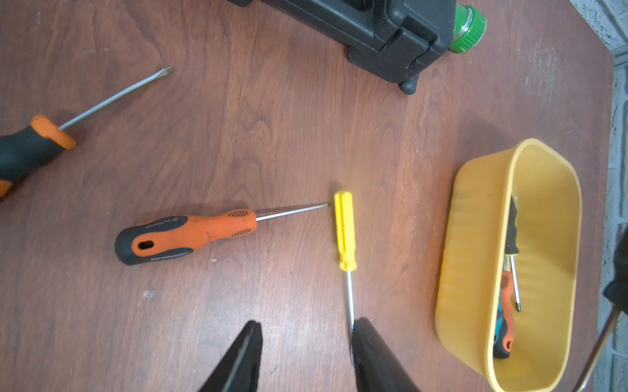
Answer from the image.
Were the yellow screwdriver near (344, 230) and the orange screwdriver near (190, 233) swapped, would the camera then see the orange screwdriver near (190, 233) to the right or left of the yellow screwdriver near (344, 230)?
=> right
If I put my fingers on the left side of the orange screwdriver near (190, 233), from the camera's view, are they between the orange screwdriver near (190, 233) and the yellow screwdriver near (344, 230)?
=> no
